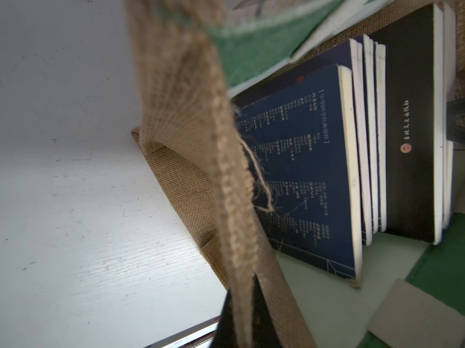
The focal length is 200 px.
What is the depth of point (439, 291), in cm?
12.5
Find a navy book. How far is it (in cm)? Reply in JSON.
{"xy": [296, 128], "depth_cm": 16.4}
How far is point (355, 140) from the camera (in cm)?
14.2
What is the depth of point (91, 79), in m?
0.211
